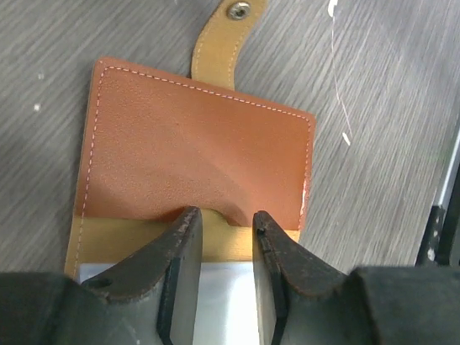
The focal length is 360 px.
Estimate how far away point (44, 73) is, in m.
0.131
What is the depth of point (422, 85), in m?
0.273
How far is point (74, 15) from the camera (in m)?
0.139
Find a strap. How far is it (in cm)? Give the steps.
Pixel: (242, 6)
Endpoints: (205, 25), (244, 40)
Span in pixels = √((244 - 205)² + (40 - 25)²) = 42 px
Real span ≈ 1.9 cm
Depth = focal length · real span / span in pixels = 360 · 1.9 / 42 = 16.3 cm
